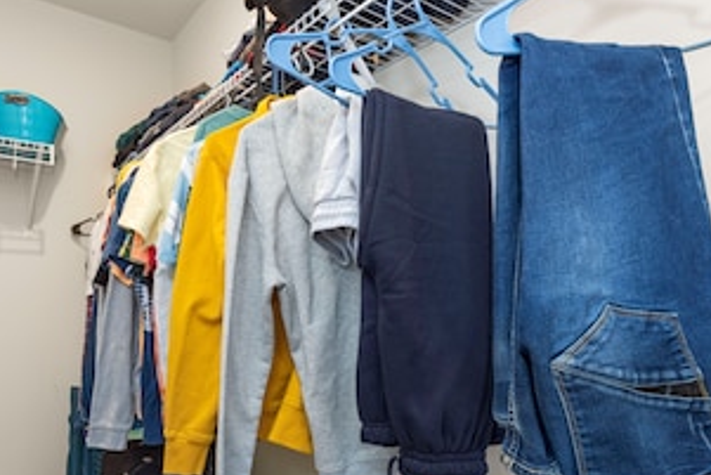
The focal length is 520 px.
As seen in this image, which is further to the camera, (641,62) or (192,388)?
(192,388)

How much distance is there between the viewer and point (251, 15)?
2129 mm

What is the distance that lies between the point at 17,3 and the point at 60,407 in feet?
5.82

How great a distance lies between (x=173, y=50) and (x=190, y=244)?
2021 millimetres

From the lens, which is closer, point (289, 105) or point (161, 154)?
point (289, 105)

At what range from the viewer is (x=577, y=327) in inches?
23.2

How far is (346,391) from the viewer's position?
937mm

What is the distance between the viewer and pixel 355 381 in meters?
0.91

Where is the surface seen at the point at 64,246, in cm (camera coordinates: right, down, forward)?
(-135, 6, 223)

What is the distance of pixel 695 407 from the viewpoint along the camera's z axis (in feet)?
1.90

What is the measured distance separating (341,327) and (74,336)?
5.95ft

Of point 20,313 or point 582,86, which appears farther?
point 20,313

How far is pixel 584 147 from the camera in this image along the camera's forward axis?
2.18ft

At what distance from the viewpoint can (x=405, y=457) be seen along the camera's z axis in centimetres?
77

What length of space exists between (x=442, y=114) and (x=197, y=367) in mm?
639

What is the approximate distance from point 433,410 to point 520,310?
230 mm

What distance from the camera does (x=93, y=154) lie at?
237 cm

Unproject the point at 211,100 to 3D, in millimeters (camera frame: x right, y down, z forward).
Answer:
(-464, -393, 1632)

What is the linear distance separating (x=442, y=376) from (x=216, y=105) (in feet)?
3.98

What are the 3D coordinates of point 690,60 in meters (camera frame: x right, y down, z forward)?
(0.49, -0.25, 0.96)

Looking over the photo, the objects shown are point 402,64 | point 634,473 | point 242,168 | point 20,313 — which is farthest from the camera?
point 20,313

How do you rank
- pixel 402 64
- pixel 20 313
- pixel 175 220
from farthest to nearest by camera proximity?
1. pixel 20 313
2. pixel 402 64
3. pixel 175 220

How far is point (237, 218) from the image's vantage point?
0.95m
